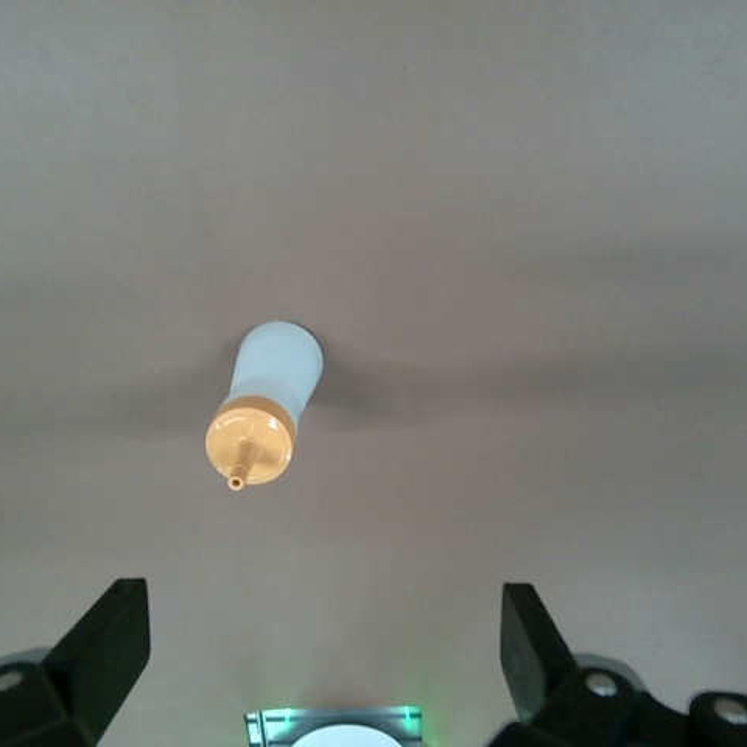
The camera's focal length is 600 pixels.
Should you shift left or right to be lined up with the bottle at (266, 416)? Reply in plain English. Answer: To center on the bottle at (266, 416), the arm must translate left.
How far must the end effector move forward until its tips are level with the bottle at (266, 416)? Reply in plain English. Answer: The fingertips would draw level with the bottle at (266, 416) after a forward move of 198 mm.
up or down, end-effector frame, gripper line to the bottle at (266, 416), how far
Reply in plain English. Answer: The gripper's vertical error to the bottle at (266, 416), expressed in its own frame, is 13 mm up.
